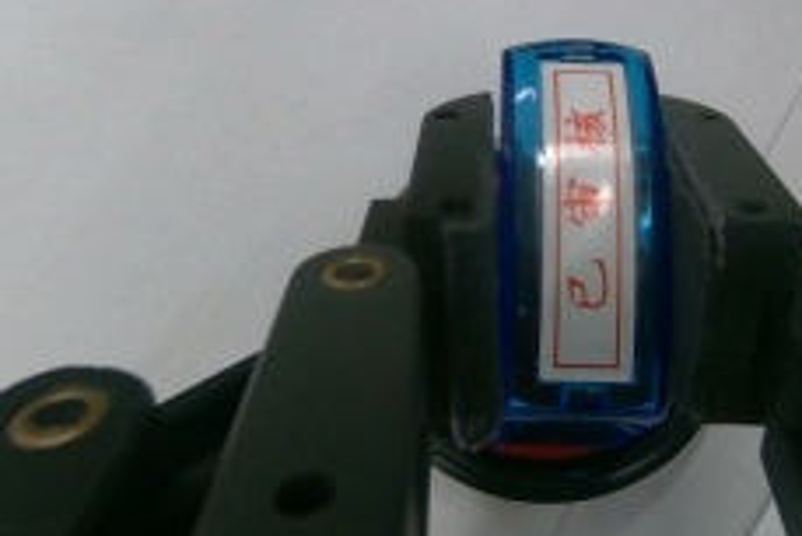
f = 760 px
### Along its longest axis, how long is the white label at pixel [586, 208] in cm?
4 centimetres

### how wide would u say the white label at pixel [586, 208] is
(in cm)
1 centimetre

